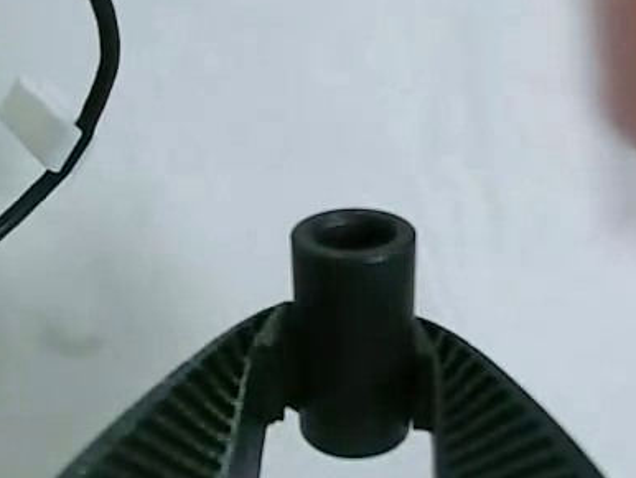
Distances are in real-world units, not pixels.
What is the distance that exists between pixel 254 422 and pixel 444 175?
0.135 m

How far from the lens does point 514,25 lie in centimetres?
25.3

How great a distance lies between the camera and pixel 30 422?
0.637ft

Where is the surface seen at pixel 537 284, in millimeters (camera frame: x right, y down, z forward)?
(67, 14, 221)

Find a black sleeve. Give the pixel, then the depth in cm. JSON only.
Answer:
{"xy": [355, 295], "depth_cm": 11.9}

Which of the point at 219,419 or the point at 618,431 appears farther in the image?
the point at 618,431

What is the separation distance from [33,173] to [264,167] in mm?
64

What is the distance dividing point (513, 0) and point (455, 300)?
0.114 metres

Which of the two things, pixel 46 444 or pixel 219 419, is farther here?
pixel 46 444

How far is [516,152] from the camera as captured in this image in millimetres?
236

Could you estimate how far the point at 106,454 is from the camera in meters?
0.098

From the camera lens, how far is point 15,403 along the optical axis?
19.5 centimetres

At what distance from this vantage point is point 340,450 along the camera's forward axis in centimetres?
13.3

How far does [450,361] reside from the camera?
0.122m

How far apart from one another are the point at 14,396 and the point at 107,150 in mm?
72

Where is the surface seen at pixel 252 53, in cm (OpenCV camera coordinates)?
(-2.1, -5.9, 23.8)

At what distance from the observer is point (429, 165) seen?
0.231 m

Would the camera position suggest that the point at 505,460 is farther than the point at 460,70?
No
